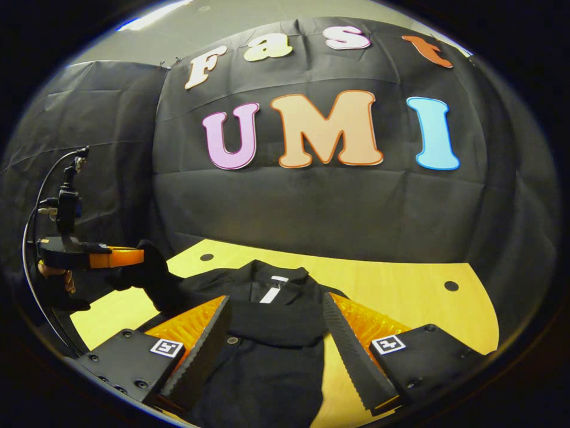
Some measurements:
Give me the range from the camera to pixel (290, 143). In centimetres, please. Round it. Write numbers in words. sixty-five centimetres
Quick one: depth of pixel (365, 321)? In centimetres, please. Round it. Write numbers in words. nine centimetres
I'm trying to figure out if pixel (184, 197) or pixel (399, 174) is closer to the camera. Which? pixel (399, 174)
Looking at this photo, what's the depth of pixel (355, 248)? In centimetres, please. Round it. Write numbers in words. sixty-five centimetres
